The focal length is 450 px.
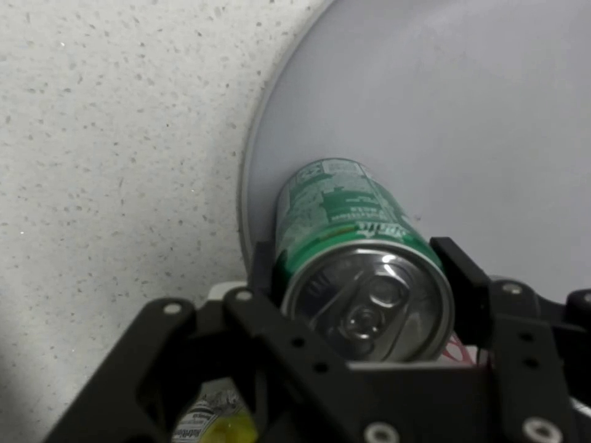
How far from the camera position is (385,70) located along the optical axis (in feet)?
0.70

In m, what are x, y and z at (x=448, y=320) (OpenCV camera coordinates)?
(0.048, 0.031, 0.144)

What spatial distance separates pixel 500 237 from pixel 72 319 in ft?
0.83

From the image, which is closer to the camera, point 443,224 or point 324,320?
point 324,320

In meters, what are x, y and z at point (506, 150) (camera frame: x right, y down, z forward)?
(0.103, -0.035, 0.225)

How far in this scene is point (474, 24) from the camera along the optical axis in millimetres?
205

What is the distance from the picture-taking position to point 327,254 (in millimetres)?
136

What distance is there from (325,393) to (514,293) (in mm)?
71

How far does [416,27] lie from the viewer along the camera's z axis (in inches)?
8.06

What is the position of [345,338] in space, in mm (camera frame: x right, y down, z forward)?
(16, 37, 145)

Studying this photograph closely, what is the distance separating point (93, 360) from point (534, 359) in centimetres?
26.9

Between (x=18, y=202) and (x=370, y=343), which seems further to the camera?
(x=18, y=202)

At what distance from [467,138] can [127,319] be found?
217 millimetres

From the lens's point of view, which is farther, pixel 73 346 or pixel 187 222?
pixel 73 346

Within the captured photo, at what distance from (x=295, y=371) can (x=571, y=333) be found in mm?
76

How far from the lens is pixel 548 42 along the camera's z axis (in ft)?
0.68

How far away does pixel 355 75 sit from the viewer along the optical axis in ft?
0.70

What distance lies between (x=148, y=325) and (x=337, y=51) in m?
0.15

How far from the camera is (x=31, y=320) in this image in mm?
271

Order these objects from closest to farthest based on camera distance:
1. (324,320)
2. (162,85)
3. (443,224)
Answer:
(324,320) < (162,85) < (443,224)

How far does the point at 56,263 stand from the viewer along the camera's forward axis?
0.26 m

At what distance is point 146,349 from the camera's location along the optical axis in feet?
0.32

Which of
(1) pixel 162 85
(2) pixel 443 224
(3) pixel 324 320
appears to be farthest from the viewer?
(2) pixel 443 224
